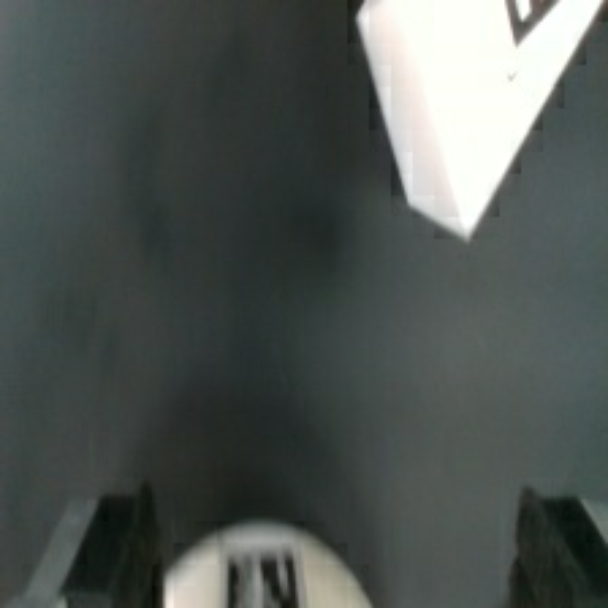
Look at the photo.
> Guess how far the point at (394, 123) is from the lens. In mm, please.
121
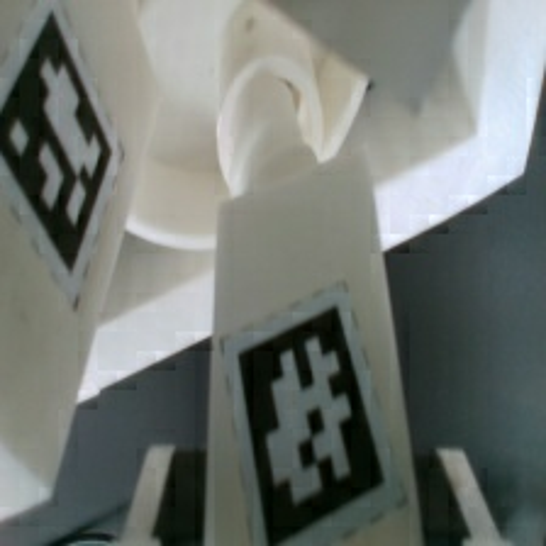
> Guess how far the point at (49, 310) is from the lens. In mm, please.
69
